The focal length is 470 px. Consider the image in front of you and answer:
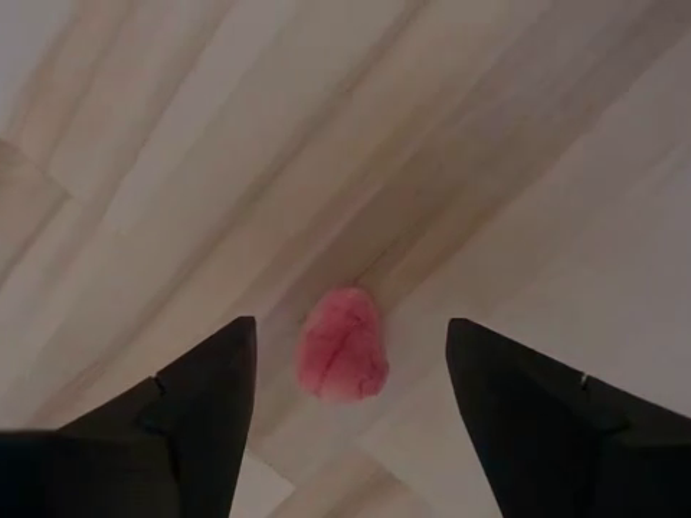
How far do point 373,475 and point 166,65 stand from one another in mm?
136

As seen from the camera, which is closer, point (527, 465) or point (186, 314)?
point (527, 465)

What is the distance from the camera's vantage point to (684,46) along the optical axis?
0.117 metres

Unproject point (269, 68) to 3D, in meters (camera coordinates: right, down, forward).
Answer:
(-0.020, -0.049, 0.119)

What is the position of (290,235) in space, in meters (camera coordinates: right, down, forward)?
(-0.016, -0.007, 0.130)

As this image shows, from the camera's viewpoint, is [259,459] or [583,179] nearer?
[583,179]

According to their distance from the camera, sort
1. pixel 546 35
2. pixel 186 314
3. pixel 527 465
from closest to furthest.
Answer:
pixel 527 465 → pixel 546 35 → pixel 186 314

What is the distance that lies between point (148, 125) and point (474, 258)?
0.314ft

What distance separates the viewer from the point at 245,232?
130 millimetres

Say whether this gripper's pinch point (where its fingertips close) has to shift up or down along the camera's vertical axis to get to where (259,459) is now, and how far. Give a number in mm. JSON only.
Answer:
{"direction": "down", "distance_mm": 45}

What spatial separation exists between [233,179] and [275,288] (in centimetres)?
3.3

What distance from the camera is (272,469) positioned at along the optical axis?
0.150m

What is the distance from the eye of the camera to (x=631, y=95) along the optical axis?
0.392 ft

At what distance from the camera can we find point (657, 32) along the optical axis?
0.116m

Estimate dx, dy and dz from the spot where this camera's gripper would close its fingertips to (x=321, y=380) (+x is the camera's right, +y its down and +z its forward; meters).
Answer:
(-0.008, 0.011, 0.010)

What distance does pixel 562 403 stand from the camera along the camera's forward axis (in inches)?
2.67

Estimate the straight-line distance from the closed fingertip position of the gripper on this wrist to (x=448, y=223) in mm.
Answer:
43

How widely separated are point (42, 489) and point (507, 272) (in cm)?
11.9

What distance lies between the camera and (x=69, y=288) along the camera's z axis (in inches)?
5.33

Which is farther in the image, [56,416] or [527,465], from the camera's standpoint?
[56,416]

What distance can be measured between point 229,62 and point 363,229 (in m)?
0.056

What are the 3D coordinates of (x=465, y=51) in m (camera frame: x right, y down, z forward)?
(0.029, -0.051, 0.117)

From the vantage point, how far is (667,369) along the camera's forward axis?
0.138m

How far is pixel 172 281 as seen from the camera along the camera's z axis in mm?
134

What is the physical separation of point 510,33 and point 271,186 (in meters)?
0.070

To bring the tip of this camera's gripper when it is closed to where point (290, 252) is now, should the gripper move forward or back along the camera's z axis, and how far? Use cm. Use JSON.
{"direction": "forward", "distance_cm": 2.1}

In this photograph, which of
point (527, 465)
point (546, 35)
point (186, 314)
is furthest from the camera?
point (186, 314)
